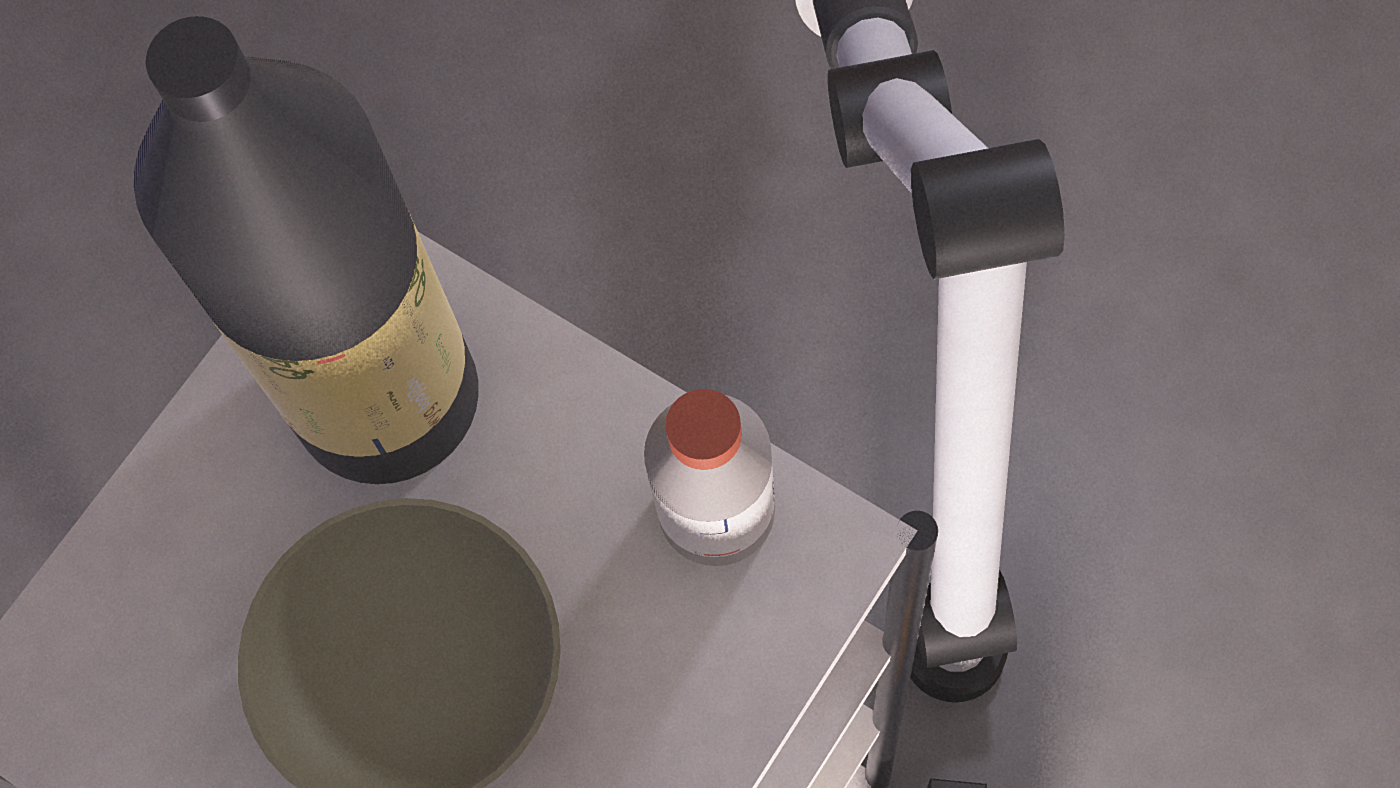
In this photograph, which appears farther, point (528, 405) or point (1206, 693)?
point (1206, 693)

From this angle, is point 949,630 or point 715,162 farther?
point 715,162

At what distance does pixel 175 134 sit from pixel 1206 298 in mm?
1119

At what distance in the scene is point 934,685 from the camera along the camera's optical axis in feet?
4.921

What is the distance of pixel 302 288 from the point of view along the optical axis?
72.5 centimetres

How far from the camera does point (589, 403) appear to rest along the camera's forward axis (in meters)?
0.936

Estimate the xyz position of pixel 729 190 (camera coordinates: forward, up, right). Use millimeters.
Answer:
(1688, 169, 25)

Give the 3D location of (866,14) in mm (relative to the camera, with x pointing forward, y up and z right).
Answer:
(1259, 236, 103)

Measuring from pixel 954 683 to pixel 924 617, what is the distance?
0.345 ft

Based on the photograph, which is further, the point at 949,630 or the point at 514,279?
the point at 514,279

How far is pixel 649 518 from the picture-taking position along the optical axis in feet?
3.001

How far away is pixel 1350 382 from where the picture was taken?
160.0 centimetres

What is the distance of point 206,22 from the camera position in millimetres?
656

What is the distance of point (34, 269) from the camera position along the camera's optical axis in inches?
66.83

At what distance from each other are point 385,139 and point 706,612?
922mm

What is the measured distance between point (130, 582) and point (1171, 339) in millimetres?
956

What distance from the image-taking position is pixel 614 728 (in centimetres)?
88.2
